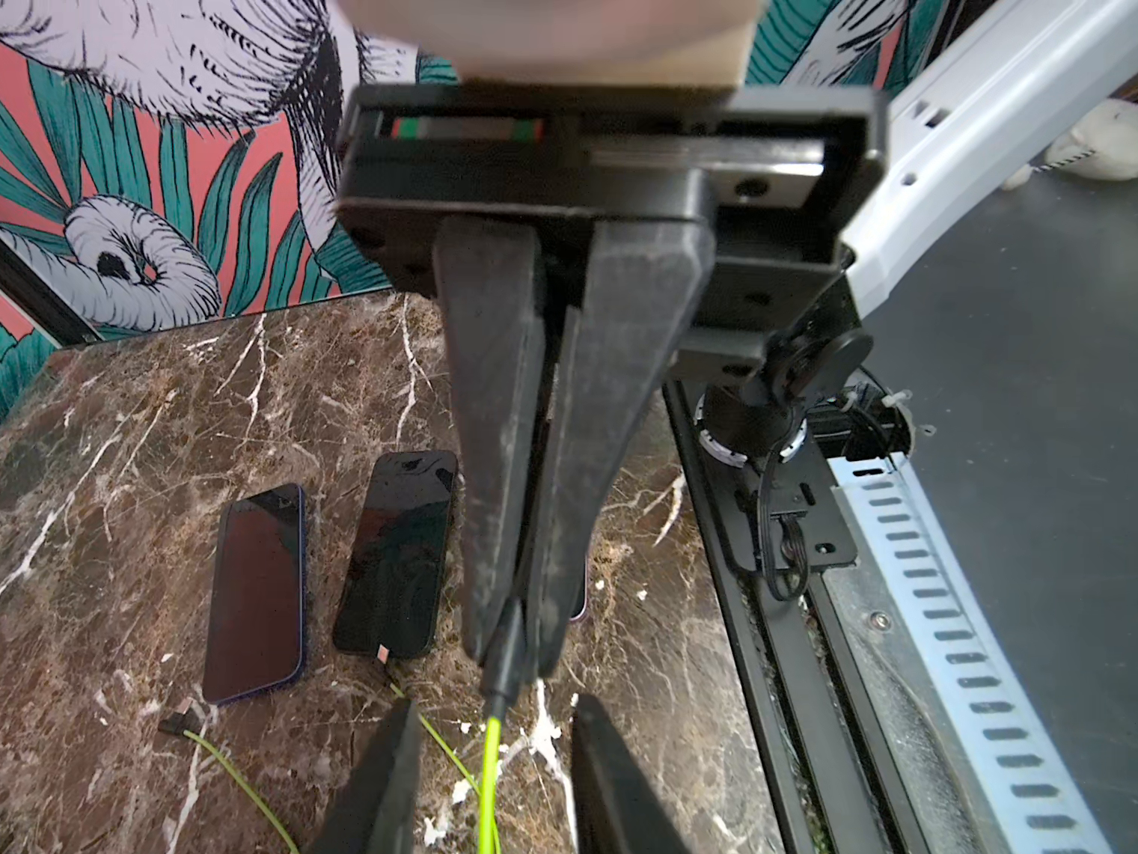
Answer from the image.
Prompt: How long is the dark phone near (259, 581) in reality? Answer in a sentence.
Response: It comes to about 0.144 m.

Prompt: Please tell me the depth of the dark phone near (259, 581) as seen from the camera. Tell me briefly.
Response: Roughly 0.373 m.

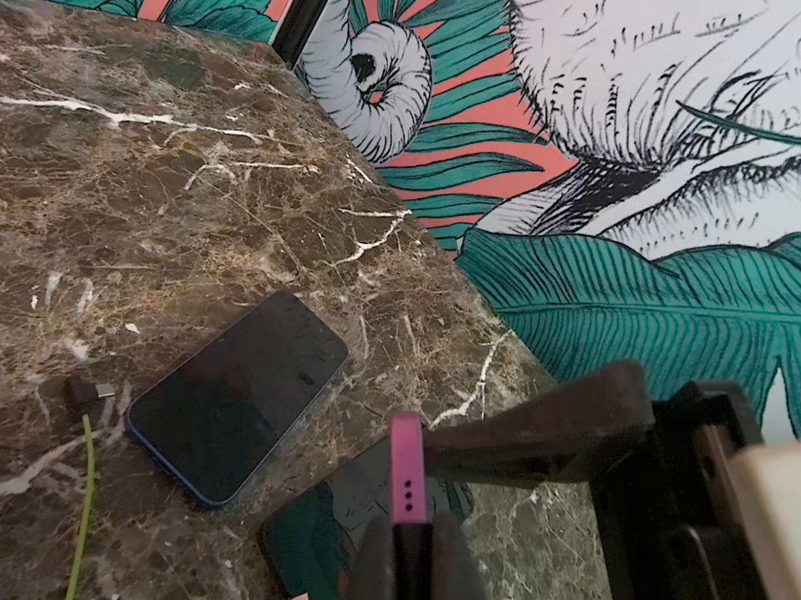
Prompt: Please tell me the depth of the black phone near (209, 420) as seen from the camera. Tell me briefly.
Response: Roughly 0.281 m.

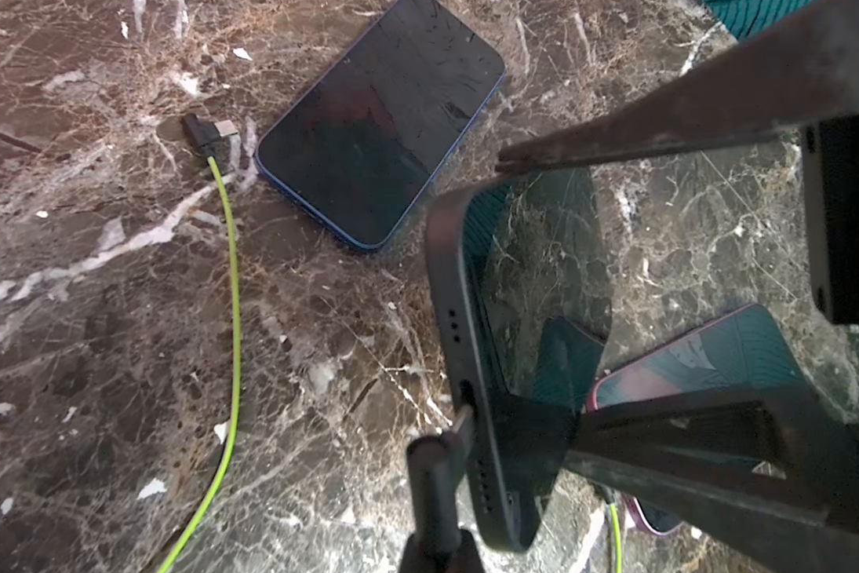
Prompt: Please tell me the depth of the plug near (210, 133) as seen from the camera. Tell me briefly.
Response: Roughly 0.230 m.

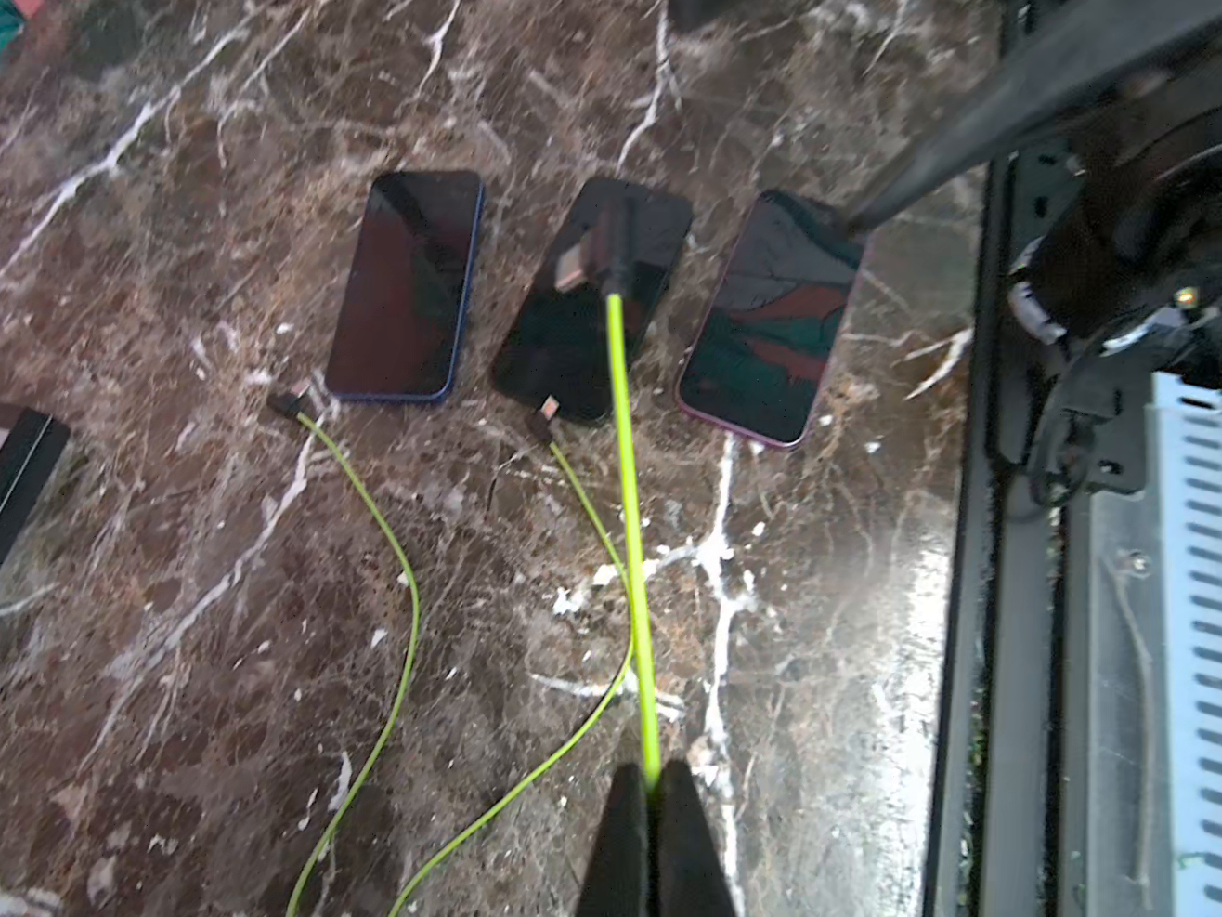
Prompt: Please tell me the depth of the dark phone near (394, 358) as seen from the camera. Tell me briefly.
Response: Roughly 0.344 m.

